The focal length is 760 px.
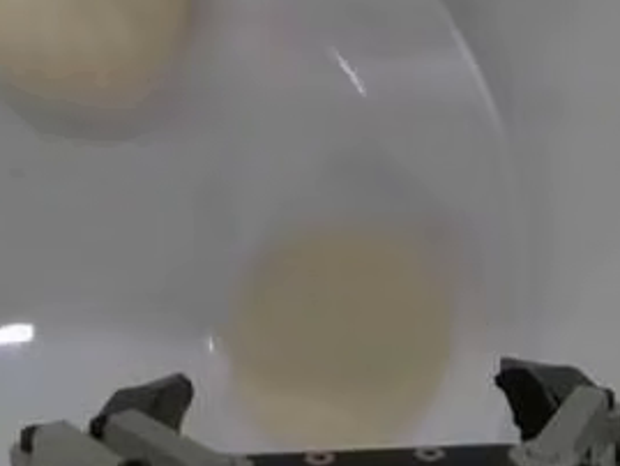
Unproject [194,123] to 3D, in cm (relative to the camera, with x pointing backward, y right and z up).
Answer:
(-27.0, -4.1, 3.9)

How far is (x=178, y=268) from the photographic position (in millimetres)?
272

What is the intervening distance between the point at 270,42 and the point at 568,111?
0.440 ft

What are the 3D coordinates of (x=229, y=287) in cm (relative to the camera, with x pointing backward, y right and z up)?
(-27.8, -2.9, -1.9)

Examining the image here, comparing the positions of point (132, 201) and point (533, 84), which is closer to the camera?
point (132, 201)

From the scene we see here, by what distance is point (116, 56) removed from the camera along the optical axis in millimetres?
259

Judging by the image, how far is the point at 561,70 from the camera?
320mm

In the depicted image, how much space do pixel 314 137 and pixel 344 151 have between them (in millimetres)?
13

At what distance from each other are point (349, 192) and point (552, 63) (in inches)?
4.28

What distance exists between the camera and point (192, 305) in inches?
10.81

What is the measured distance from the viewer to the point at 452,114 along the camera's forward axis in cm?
29.2

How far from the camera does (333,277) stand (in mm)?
288

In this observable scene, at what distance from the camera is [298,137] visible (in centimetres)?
28.0

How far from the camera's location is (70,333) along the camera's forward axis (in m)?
0.263

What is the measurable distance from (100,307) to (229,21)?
0.110 m

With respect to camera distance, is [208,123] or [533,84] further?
[533,84]

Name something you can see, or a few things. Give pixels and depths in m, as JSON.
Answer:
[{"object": "plate", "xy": [489, 162], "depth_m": 0.299}]
